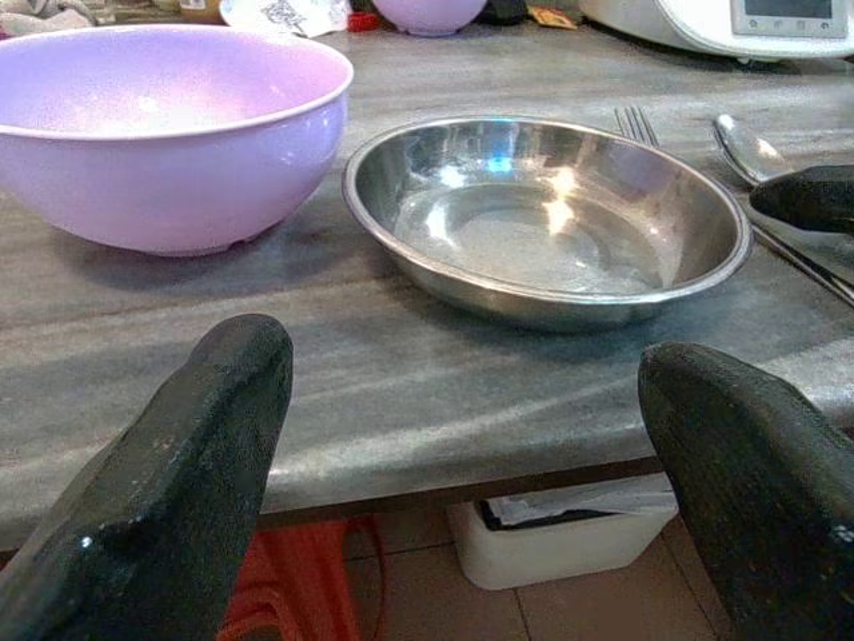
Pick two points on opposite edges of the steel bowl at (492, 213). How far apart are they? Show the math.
Real size ≈ 14.3 cm
Endpoints: (343, 184), (741, 263)
Size in pixels = √((741 − 343)² + (263 − 184)²) = 406 px
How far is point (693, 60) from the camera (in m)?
0.53
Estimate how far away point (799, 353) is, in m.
0.20
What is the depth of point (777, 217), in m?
0.25
